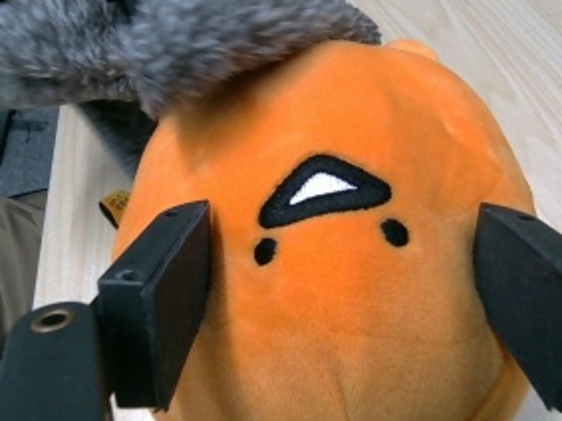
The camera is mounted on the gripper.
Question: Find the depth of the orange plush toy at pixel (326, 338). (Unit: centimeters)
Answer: approx. 8.1 centimeters

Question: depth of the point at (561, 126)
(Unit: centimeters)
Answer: approx. 22.2 centimeters

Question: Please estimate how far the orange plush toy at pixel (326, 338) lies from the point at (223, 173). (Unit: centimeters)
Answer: approx. 4.2 centimeters

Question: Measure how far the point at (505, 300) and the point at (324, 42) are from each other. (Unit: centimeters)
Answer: approx. 7.4 centimeters

